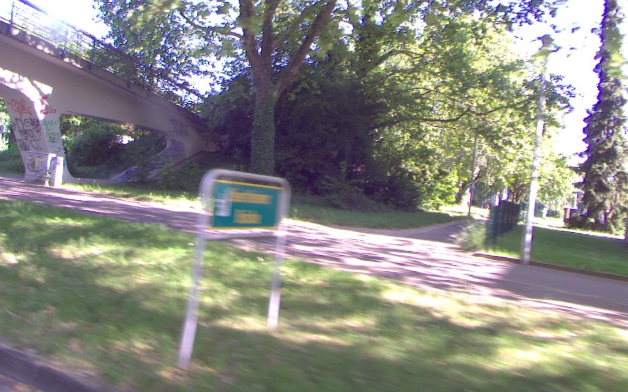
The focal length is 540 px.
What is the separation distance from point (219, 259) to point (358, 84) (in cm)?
2022

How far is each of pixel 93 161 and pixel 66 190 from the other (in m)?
9.60

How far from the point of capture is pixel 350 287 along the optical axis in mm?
6794

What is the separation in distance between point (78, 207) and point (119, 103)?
11.1 metres

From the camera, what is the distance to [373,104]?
2694 cm

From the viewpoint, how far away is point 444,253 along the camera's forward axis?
12.0m

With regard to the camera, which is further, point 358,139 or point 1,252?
point 358,139

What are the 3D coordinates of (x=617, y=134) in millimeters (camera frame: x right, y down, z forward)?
(16299, -3195, 29809)

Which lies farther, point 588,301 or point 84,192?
point 84,192

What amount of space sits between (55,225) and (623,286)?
9.98m

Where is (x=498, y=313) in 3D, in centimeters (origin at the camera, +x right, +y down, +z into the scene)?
(218, 135, 654)

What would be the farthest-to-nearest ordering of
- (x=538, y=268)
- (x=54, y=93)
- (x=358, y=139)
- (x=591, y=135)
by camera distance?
(x=591, y=135), (x=358, y=139), (x=54, y=93), (x=538, y=268)

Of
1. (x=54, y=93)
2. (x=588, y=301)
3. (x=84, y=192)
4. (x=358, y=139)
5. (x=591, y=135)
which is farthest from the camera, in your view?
(x=591, y=135)

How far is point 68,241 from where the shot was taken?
7648 millimetres

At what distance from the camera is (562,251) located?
1471cm

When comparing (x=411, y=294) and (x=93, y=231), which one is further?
(x=93, y=231)

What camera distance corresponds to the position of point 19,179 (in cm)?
1997

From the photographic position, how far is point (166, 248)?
7.85m

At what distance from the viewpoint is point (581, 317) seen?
6954 mm

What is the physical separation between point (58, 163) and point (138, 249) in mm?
11811

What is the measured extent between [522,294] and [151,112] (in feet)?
65.0

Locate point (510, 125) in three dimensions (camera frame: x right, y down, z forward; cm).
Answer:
(1127, -393, 3159)

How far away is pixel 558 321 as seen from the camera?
21.1ft
